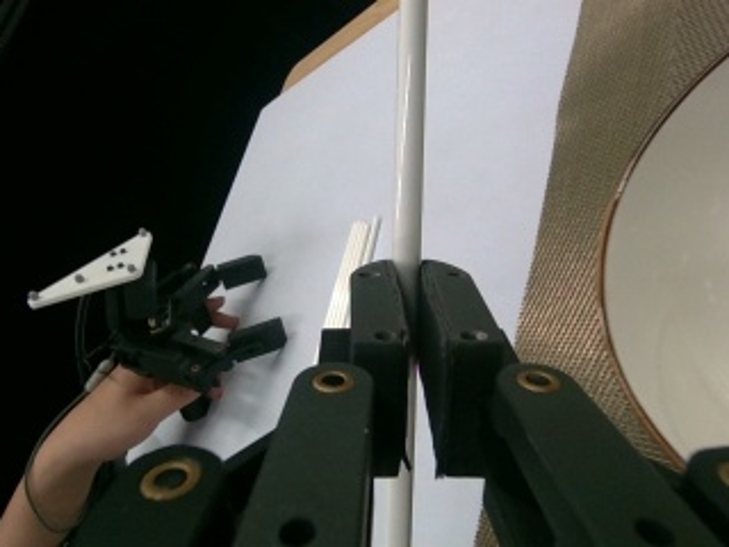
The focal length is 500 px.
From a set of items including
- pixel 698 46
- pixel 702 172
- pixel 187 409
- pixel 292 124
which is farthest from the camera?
pixel 292 124

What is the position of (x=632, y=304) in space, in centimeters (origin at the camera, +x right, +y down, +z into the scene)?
(6.0, 0.7, 11.0)

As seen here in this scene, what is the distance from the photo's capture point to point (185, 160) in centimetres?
121.4

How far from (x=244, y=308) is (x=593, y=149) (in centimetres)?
33.5

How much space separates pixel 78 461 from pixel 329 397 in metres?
0.40

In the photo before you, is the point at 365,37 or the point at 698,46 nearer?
the point at 698,46

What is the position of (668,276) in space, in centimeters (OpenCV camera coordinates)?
(7.1, 0.1, 11.6)

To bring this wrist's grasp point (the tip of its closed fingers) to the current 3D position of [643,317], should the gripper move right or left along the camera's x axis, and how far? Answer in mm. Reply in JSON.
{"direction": "right", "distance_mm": 53}

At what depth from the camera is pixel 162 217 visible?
47.25 inches

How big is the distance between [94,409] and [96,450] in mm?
31

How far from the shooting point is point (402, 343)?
0.08m

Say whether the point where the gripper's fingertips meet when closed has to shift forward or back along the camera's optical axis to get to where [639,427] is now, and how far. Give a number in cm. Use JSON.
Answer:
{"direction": "forward", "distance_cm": 4.6}

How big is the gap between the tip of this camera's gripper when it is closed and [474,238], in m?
0.15

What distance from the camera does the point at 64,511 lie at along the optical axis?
0.39m

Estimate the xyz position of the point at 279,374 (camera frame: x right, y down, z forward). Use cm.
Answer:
(-6.2, 7.3, 35.9)

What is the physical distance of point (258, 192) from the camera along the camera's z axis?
55.3 centimetres

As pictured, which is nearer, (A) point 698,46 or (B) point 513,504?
(B) point 513,504

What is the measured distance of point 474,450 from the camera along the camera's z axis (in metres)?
0.08

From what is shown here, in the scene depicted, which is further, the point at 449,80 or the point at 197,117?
the point at 197,117

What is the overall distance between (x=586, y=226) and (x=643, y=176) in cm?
8.9

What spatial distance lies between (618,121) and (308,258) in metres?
0.24

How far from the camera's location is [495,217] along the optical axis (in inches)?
9.71

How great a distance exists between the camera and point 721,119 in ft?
0.37

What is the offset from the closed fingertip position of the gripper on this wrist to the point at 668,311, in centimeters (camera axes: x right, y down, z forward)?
(6.1, 0.2, 0.1)

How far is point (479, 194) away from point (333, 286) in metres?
0.13

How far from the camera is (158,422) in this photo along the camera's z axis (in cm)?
39.1

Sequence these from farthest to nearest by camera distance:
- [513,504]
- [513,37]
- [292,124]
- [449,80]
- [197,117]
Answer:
[197,117]
[292,124]
[449,80]
[513,37]
[513,504]
